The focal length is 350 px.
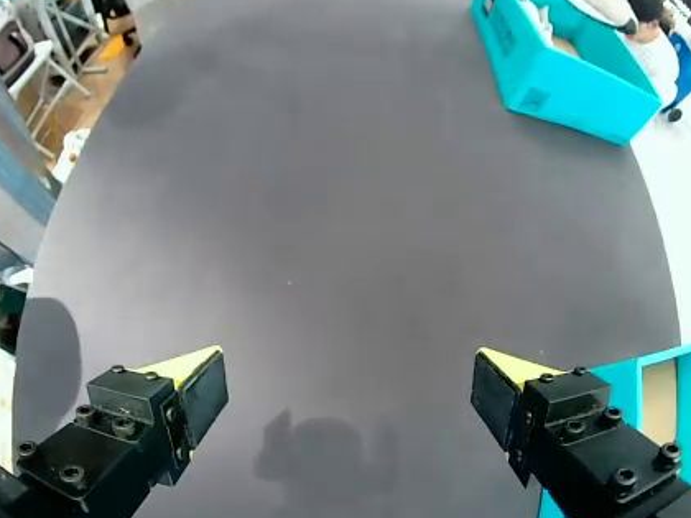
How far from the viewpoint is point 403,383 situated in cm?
32.7

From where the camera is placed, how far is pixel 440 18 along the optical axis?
0.569 meters

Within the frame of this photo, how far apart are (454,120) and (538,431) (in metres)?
0.473

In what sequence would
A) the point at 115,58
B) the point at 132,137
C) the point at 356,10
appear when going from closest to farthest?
the point at 132,137, the point at 356,10, the point at 115,58

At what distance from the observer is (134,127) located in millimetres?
403

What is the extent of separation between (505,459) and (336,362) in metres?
0.218

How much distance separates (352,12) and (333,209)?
0.446 meters

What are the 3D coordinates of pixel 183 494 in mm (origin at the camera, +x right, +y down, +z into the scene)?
(-161, 240, 261)

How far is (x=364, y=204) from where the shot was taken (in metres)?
0.393

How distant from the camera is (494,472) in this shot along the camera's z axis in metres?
0.297

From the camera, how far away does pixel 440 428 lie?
0.312 m

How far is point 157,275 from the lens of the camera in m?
0.338

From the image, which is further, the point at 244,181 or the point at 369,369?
the point at 244,181

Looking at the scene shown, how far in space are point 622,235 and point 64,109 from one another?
230.8 centimetres

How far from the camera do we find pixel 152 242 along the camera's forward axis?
1.149 ft

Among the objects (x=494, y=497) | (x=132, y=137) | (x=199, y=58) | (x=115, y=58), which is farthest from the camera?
(x=115, y=58)

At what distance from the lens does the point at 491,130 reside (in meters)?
0.459

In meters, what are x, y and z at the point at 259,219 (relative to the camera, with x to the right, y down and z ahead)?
(-0.096, -0.043, 0.373)

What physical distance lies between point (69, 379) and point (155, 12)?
3.204 feet

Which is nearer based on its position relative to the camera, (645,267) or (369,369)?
(369,369)

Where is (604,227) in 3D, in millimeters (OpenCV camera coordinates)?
(396, -38, 421)

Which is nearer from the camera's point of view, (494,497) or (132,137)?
(494,497)

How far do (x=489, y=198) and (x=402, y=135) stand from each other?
0.465 ft
